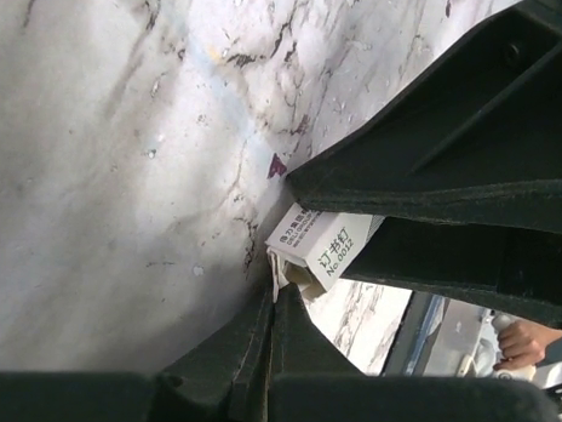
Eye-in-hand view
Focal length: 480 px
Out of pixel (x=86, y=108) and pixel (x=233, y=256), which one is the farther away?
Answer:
Probably pixel (x=233, y=256).
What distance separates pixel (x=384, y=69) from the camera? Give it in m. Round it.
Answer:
Its depth is about 0.19 metres.
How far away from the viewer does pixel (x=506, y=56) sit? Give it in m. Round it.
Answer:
The depth is 0.13 metres.
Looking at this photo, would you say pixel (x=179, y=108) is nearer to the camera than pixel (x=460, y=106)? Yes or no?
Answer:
Yes.
